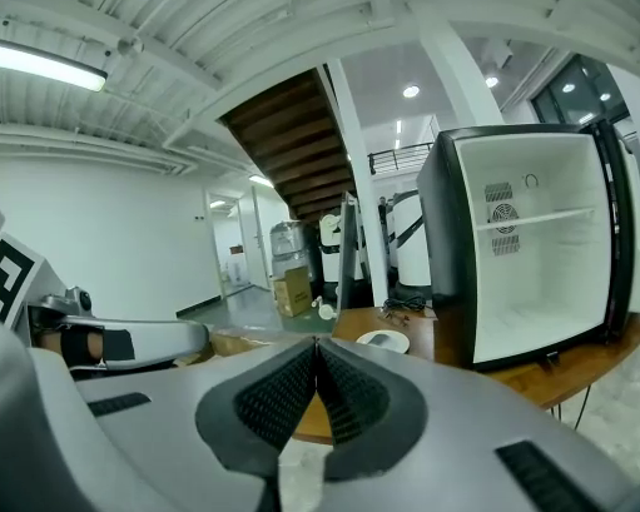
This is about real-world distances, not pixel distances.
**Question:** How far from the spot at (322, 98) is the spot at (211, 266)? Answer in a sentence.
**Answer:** As the crow flies, the spot at (211, 266) to the spot at (322, 98) is 13.1 feet.

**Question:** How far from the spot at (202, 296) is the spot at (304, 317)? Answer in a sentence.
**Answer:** As the crow flies, the spot at (304, 317) to the spot at (202, 296) is 8.5 feet.

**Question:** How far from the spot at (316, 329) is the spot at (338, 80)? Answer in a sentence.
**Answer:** As the crow flies, the spot at (338, 80) to the spot at (316, 329) is 9.5 feet.

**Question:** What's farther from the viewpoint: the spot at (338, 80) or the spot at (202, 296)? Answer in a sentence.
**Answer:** Of the spot at (338, 80) and the spot at (202, 296), the one farther from the camera is the spot at (202, 296).

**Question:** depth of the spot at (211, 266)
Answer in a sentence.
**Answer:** The estimated depth of the spot at (211, 266) from the camera is 12.9 feet.

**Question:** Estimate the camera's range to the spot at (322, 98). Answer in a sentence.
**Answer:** The distance between the lens and the spot at (322, 98) is 7.6 feet.

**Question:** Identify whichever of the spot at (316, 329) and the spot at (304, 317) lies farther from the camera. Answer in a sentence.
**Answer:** Out of the spot at (316, 329) and the spot at (304, 317), the one further from the camera is the spot at (304, 317).

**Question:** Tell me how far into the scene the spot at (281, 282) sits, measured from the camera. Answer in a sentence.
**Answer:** The camera depth at the spot at (281, 282) is 8.6 feet.

